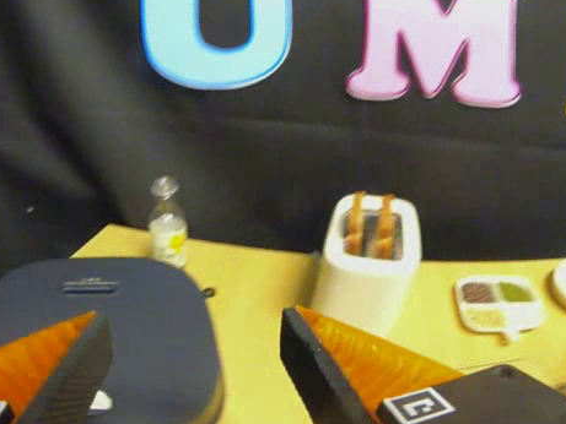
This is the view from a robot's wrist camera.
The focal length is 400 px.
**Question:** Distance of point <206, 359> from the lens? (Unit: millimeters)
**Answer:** 303

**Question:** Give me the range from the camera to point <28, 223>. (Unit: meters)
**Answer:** 0.829

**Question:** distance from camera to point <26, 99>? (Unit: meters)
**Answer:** 0.692

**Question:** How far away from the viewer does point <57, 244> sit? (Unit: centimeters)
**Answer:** 87.3

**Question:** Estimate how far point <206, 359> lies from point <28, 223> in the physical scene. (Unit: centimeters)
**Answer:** 77.5

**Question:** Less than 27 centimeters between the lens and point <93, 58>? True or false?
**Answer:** False.

